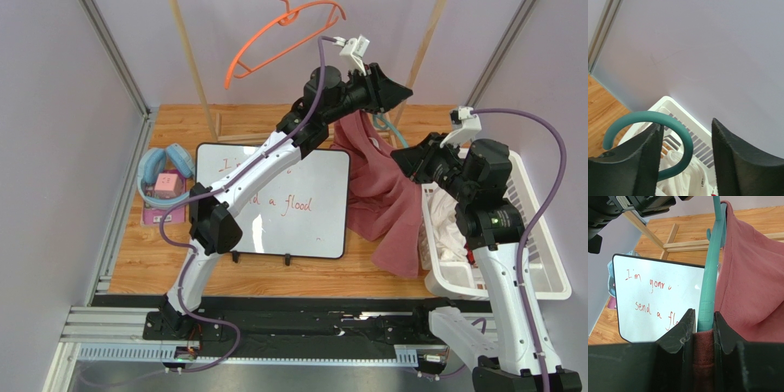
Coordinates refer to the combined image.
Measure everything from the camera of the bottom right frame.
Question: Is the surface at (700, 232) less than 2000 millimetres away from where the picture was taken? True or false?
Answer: True

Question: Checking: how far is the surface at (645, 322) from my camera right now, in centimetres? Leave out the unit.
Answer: 54.6

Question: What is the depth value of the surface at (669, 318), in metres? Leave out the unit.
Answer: 0.474

